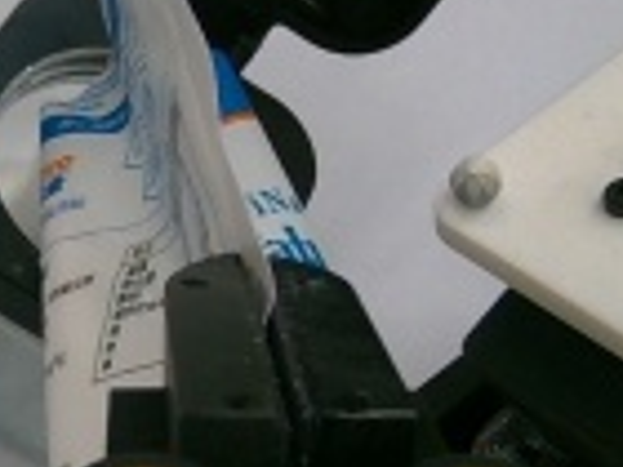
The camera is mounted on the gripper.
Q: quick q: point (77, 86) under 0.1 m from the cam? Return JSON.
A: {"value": false}
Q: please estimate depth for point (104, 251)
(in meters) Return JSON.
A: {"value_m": 0.140}
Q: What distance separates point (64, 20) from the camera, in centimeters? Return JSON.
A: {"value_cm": 19.9}
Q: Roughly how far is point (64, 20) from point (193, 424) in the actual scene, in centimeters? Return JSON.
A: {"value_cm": 14.2}
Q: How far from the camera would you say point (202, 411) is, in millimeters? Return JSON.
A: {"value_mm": 79}
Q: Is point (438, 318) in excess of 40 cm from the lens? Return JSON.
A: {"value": false}
